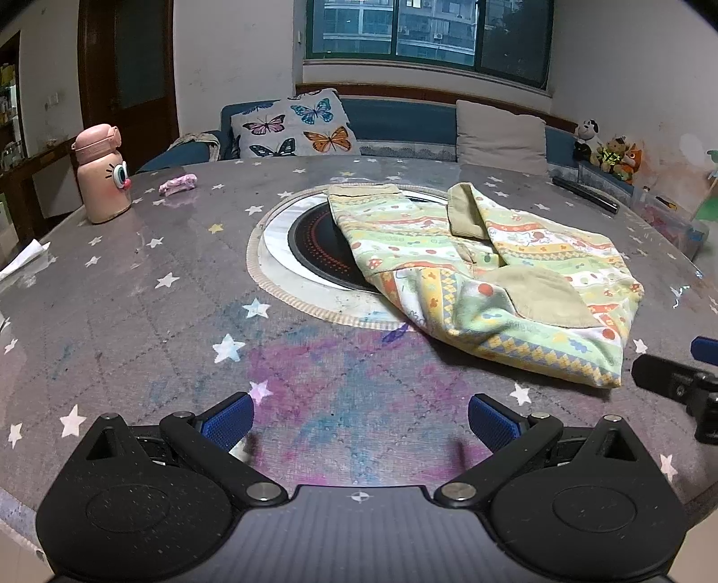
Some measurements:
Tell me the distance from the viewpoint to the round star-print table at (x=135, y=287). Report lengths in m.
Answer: 0.261m
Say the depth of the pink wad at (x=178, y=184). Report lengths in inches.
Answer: 17.7in
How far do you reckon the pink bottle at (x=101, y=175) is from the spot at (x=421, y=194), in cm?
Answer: 48.2cm
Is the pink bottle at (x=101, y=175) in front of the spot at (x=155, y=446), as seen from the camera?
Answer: no
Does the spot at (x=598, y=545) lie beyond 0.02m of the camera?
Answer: yes
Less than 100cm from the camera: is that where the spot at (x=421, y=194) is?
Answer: yes
